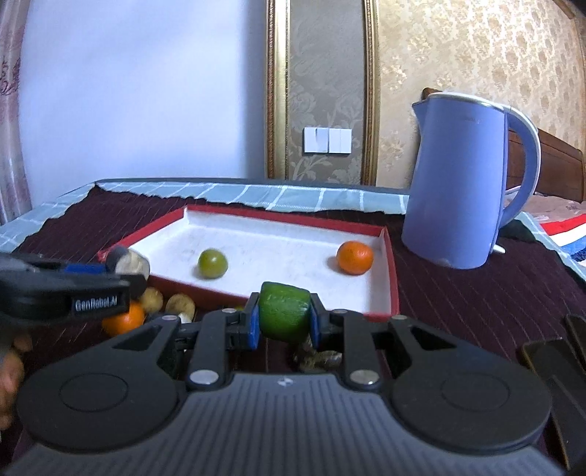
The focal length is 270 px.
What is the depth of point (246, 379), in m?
0.056
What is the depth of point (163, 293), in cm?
25.3
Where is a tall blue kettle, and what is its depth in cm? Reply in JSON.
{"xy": [454, 217], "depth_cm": 30.8}
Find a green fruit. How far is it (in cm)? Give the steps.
Position in the image: (284, 304)
Edge pixels: (280, 340), (287, 285)
Span in the image = √((287 − 280)² + (340 − 285)²) = 55 px
Actual span ≈ 2.7 cm
Depth = focal length × actual span / span in the image = 270 × 2.7 / 55 = 13.3 cm
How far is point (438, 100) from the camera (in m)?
0.287
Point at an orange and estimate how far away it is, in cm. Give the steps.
Position in the image: (355, 256)
Edge pixels: (337, 252), (372, 263)
Span in the image = √((372 − 337)² + (263 − 252)²) = 37 px
Actual span ≈ 4.3 cm
Depth = focal length × actual span / span in the image = 270 × 4.3 / 37 = 31.4 cm
